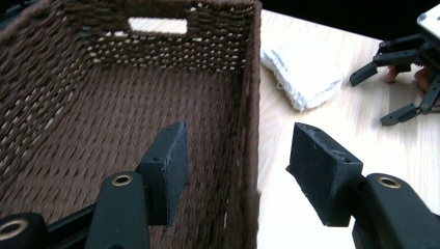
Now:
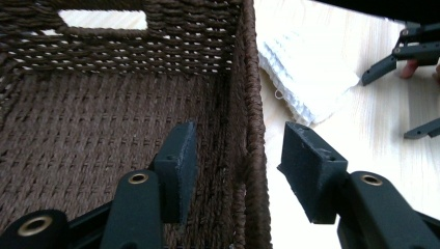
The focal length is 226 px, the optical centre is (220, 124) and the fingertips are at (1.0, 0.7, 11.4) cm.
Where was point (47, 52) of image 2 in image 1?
[114, 48]
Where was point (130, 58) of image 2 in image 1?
[171, 55]
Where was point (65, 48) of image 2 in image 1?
[127, 45]
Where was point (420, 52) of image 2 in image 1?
[394, 58]
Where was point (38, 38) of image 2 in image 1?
[111, 38]
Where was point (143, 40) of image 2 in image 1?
[183, 41]
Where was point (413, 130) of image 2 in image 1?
[387, 116]
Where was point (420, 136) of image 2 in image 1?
[394, 122]
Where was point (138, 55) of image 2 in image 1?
[177, 52]
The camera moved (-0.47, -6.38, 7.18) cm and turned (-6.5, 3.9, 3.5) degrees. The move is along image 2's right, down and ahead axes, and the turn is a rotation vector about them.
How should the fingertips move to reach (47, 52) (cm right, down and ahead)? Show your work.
In image 1: (114, 48)
Lens distortion: small
Without the rotation = (114, 48) rotated by (6.5, -3.9, -3.5) degrees = (83, 23)
Parallax in x = 83 - 47 = 36 px
Pixels from centre = 83 - 220 = -137 px
Depth = (focal length · move right - pixels from centre · move ahead) / parallax = (226 · (-0.47) - (-137) · 7.18) / 36 = (-106.22 - (-983.66)) / 36 = 877.44 / 36 = 24.4 cm
Right of the camera ≈ -18.9 cm
Down from the camera ≈ -7.9 cm
From the fingertips = (right, down, depth) - fingertips = (-18.9, -7.9, 24.4) - (1.0, 0.7, 11.4) = (-19.9, -8.6, 13.0) cm
Is that point where the fingertips would close? no
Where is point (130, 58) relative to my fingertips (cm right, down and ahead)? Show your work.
In image 1: (171, 55)
Lens distortion: small
Without the rotation = (171, 55) rotated by (6.5, -3.9, -3.5) degrees = (147, 28)
Parallax in y = 28 - 58 = -30 px
Pixels from centre = 28 - 124 = -96 px
Depth = (focal length · move down - pixels from centre · move ahead) / parallax = (226 · (-6.38) - (-96) · 7.18) / (-30) = (-1441.88 - (-689.28)) / (-30) = -752.6 / (-30) = 25.1 cm
Right of the camera = (x - centre x) · depth / focal length = (130 - 220) · 25.1 / 226 = -10.0 cm
Down from the camera = (y - centre y) · depth / focal length = (58 - 124) · 25.1 / 226 = -7.3 cm
From the fingertips = (right, down, depth) - fingertips = (-10.0, -7.3, 25.1) - (1.0, 0.7, 11.4) = (-11.0, -8.0, 13.7) cm
Is that point where the fingertips would close? no
